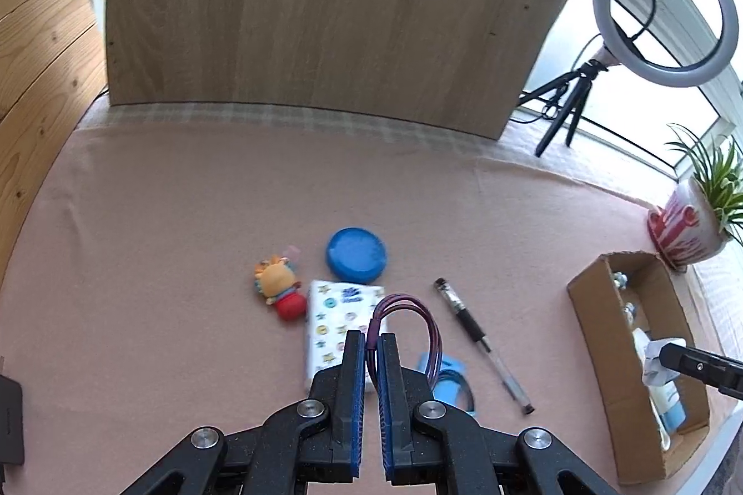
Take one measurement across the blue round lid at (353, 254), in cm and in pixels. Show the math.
Actual span ~ 5.1 cm
Edge pixels: (325, 251), (387, 259)
Span in pixels = sqrt((387 - 325)**2 + (259 - 251)**2) = 63 px
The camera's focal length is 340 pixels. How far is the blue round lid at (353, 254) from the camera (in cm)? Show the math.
Distance from the camera = focal length * actual span / span in pixels = 340 * 5.1 / 63 = 27.5 cm
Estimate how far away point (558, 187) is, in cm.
46.0
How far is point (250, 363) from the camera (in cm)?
22.0
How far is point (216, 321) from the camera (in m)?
0.23
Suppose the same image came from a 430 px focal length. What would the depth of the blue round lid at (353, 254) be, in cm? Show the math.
Distance from the camera = focal length * actual span / span in pixels = 430 * 5.1 / 63 = 34.8 cm
